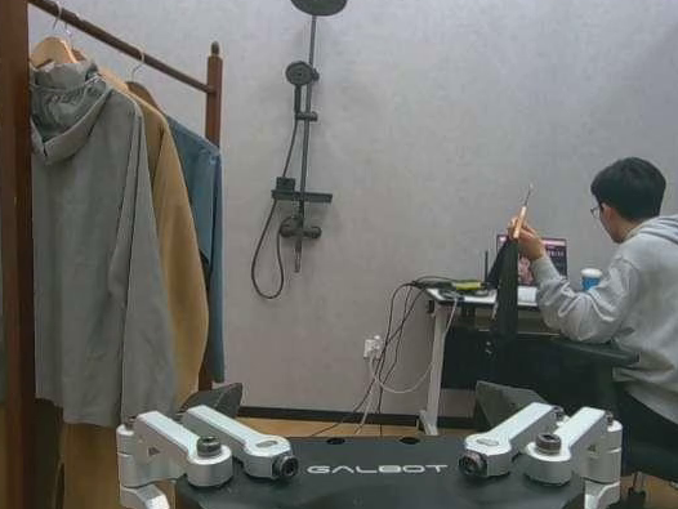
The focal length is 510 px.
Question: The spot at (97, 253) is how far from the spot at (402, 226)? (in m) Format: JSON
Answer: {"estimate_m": 1.67}

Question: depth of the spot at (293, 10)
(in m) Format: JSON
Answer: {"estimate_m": 2.32}

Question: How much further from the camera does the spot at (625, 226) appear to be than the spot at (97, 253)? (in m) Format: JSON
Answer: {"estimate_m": 0.63}

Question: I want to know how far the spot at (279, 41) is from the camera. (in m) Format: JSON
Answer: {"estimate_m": 2.33}

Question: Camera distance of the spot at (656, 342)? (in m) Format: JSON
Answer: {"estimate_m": 1.37}

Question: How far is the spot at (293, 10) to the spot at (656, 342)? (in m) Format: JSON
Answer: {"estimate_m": 1.96}

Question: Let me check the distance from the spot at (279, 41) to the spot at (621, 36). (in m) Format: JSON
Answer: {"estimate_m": 1.58}

